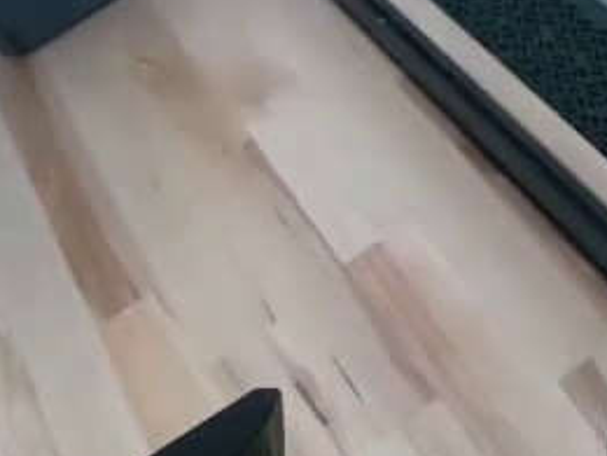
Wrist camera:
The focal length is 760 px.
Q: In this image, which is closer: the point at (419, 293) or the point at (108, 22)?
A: the point at (419, 293)
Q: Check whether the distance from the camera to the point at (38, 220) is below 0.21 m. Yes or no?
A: no
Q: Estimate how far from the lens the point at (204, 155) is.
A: 0.474 m
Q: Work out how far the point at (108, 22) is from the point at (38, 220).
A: 0.171 m
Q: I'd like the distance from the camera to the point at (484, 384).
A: 0.337 m
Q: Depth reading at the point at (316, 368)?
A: 0.370 m
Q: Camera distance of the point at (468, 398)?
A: 0.335 m
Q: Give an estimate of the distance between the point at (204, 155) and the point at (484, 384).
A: 0.228 m
